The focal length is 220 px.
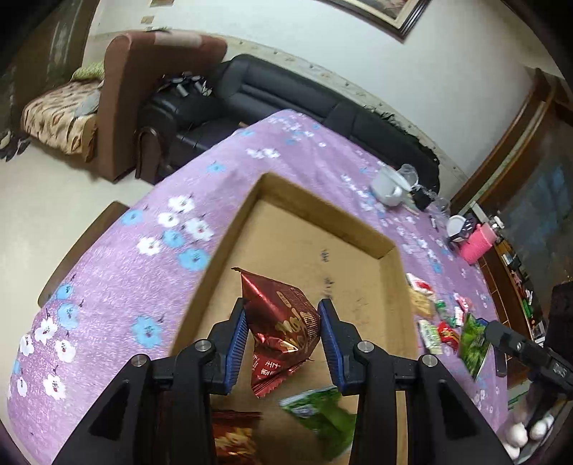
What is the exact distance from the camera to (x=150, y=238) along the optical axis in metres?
0.163

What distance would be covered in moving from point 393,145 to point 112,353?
170.3 cm

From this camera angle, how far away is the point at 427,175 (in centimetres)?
137.0

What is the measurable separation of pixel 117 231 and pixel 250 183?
0.566 feet

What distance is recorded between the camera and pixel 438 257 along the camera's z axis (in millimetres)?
433

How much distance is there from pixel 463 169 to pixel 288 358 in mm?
2240

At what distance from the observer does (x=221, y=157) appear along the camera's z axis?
0.924ft

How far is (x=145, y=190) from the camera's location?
3.731ft

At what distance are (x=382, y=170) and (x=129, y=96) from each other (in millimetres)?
1189

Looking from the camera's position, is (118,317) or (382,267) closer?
(118,317)

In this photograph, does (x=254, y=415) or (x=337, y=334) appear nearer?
(x=337, y=334)

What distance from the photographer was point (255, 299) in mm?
101

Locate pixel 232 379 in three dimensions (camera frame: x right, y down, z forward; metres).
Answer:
(-0.018, 0.048, 0.067)

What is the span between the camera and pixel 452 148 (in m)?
1.336

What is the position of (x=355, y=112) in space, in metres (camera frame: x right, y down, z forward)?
(0.491, -0.913, 1.241)

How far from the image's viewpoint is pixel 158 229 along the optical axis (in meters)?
0.171

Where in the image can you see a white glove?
(519, 434)

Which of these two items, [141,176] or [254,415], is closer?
[254,415]
